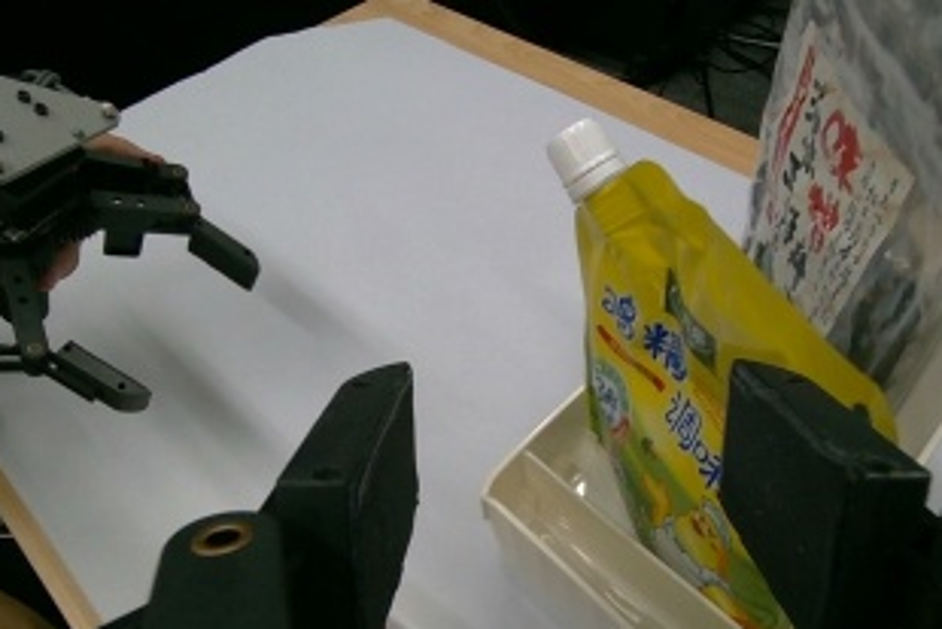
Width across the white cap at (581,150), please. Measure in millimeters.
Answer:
The true width of the white cap at (581,150) is 19 mm.
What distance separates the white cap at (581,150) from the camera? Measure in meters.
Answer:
The camera sees the white cap at (581,150) at a depth of 0.207 m.
